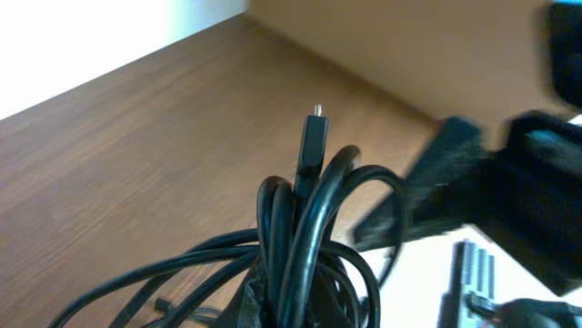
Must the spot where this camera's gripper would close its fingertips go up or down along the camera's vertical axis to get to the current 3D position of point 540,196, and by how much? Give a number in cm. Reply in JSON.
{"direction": "up", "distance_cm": 1.9}

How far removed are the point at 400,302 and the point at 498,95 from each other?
550 millimetres

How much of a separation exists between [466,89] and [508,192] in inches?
26.84

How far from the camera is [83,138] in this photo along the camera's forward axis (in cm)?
47.5

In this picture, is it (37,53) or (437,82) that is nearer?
(37,53)

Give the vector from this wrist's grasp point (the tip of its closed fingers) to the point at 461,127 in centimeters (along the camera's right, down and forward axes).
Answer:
(8.2, -5.2, 4.5)

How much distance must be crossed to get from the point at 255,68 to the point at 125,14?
28.5 centimetres

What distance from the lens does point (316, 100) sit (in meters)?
0.706

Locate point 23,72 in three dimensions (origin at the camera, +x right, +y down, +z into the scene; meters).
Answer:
(-0.409, -0.140, 0.446)

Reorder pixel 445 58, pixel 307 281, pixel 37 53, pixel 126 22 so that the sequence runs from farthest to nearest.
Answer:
pixel 445 58, pixel 126 22, pixel 37 53, pixel 307 281

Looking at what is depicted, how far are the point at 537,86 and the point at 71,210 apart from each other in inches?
35.69

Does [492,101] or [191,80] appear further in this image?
[492,101]

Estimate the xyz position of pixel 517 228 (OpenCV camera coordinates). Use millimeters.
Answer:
(112, 32, 145)

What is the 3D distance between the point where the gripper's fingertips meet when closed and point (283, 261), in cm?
1.6

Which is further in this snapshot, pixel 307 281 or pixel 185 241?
pixel 185 241

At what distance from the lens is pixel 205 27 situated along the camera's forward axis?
0.770 m

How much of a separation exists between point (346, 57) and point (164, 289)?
2.340 ft

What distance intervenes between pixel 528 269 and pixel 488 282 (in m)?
0.417

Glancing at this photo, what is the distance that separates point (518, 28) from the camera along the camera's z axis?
601mm

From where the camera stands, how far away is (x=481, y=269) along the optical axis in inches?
19.16

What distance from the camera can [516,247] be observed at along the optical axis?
14.6cm

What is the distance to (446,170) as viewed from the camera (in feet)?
0.468

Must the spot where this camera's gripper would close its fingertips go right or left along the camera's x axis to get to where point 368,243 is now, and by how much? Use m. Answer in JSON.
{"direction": "right", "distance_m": 0.040}

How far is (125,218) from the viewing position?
1.358 ft

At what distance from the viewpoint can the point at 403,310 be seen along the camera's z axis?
0.439 metres

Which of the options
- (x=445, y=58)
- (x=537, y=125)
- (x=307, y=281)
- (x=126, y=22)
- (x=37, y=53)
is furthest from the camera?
(x=445, y=58)

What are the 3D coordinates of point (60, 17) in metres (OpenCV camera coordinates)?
(-0.356, -0.226, 0.450)
